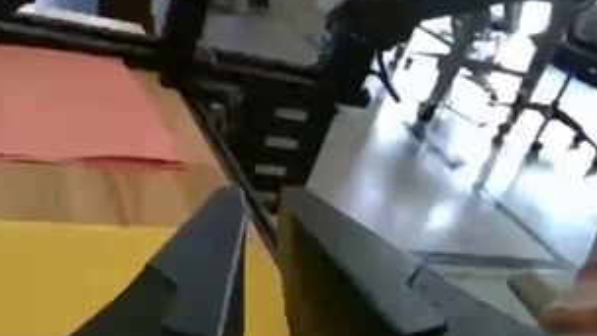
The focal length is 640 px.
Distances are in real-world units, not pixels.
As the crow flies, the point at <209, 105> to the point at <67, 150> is 0.299 m.
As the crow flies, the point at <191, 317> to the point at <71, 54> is 0.689 m.
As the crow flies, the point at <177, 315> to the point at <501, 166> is 3.488 m.
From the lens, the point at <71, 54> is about 0.691 m away.
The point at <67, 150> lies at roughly 0.508 m from the camera.
